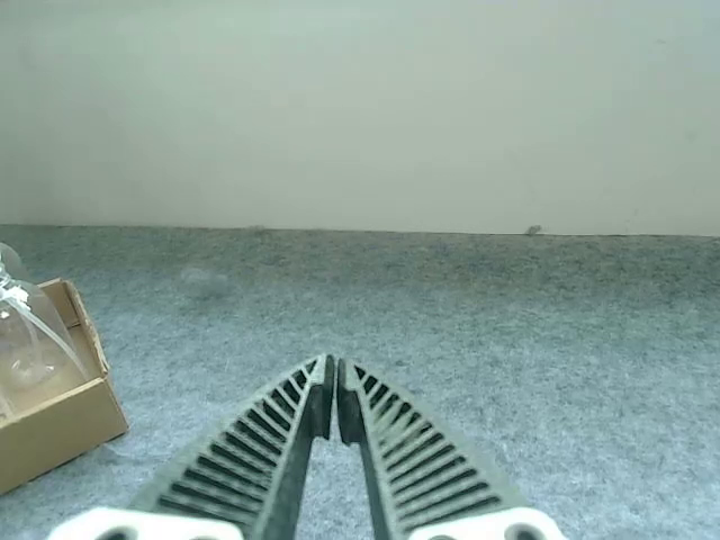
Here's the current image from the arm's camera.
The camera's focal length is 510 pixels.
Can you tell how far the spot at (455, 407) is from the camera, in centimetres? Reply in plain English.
The spot at (455, 407) has a depth from the camera of 29cm.
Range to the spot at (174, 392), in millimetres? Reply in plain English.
The z-distance from the camera to the spot at (174, 392) is 321mm.
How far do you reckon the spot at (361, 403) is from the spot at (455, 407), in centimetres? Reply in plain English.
The spot at (455, 407) lies at a distance from the spot at (361, 403) of about 19cm.
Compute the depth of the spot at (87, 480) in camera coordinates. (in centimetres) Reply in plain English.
Relative to the camera, the spot at (87, 480) sits at a depth of 27cm.
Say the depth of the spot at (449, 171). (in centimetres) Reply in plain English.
The depth of the spot at (449, 171) is 44cm.
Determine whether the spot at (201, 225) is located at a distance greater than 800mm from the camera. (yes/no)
no
